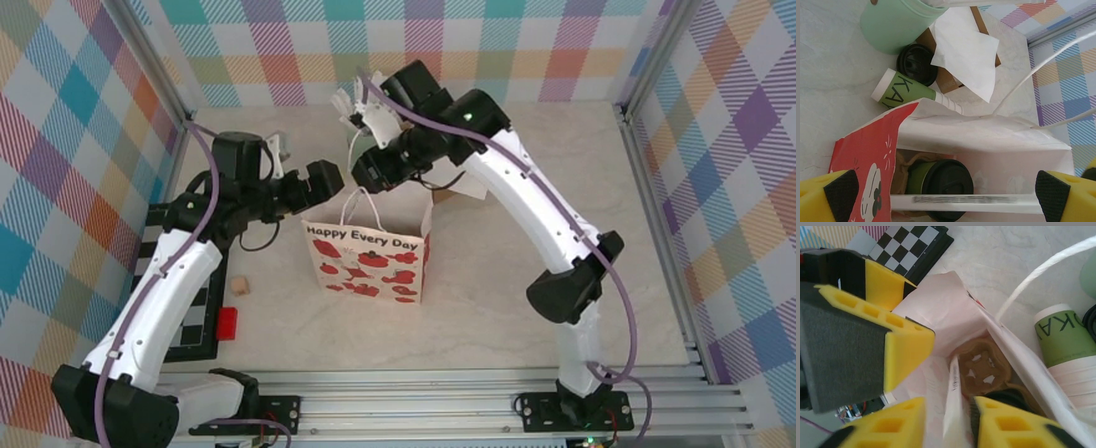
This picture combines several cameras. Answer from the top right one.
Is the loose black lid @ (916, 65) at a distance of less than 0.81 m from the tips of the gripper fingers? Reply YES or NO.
YES
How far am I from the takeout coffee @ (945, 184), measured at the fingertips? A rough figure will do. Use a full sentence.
The takeout coffee @ (945, 184) is located 0.17 m from the end effector's fingertips.
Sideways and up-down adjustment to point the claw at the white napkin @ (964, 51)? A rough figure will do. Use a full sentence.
To center the white napkin @ (964, 51) on the tool axis, the gripper moves 0.05 m right and 0.01 m up.
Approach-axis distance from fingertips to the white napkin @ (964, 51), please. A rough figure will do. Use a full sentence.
Measured along the approach axis, the fingertips are short of the white napkin @ (964, 51) by 0.41 m.
